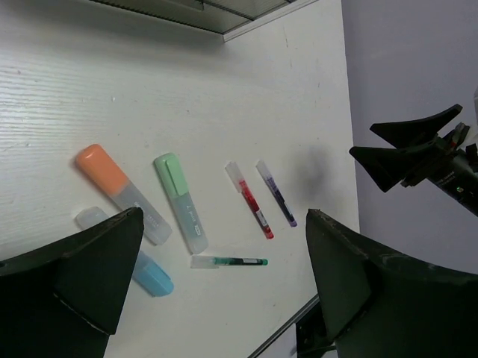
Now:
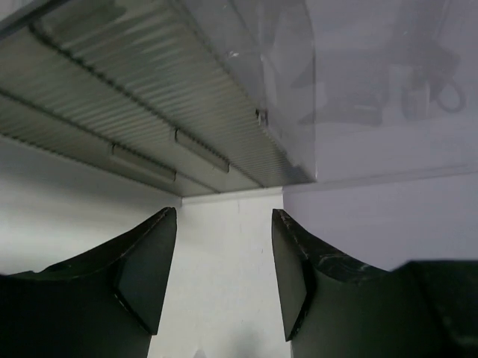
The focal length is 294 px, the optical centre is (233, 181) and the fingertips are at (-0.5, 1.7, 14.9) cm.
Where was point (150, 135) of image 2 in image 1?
out of view
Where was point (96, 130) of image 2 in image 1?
out of view
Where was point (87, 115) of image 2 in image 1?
out of view
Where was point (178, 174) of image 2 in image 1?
[206, 3]
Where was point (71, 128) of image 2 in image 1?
out of view
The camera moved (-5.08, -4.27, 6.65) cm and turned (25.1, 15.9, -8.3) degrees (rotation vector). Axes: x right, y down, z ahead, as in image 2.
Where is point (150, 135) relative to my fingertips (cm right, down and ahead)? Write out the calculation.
In image 1: out of view, so can't triangulate
Depth ≈ 18.7 cm
Right of the camera = (x − centre x) × depth ÷ focal length = (150 − 233) × 18.7 ÷ 294 = -5.3 cm
Down from the camera = (y − centre y) × depth ÷ focal length = (135 − 181) × 18.7 ÷ 294 = -2.9 cm
Offset = (right, down, depth) − fingertips = (-5.3, -2.9, 18.7) − (-0.5, 1.7, 14.9) = (-4.8, -4.6, 3.8) cm
Would closing now pinch that exact spot? no
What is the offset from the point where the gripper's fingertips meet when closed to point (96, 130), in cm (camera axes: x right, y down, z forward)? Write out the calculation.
In image 1: out of view, so can't triangulate
Depth ≈ 17.9 cm
Right of the camera = (x − centre x) × depth ÷ focal length = (96 − 233) × 17.9 ÷ 294 = -8.3 cm
Down from the camera = (y − centre y) × depth ÷ focal length = (130 − 181) × 17.9 ÷ 294 = -3.1 cm
Offset = (right, down, depth) − fingertips = (-8.3, -3.1, 17.9) − (-0.5, 1.7, 14.9) = (-7.8, -4.8, 3.0) cm
Would closing now pinch that exact spot? no
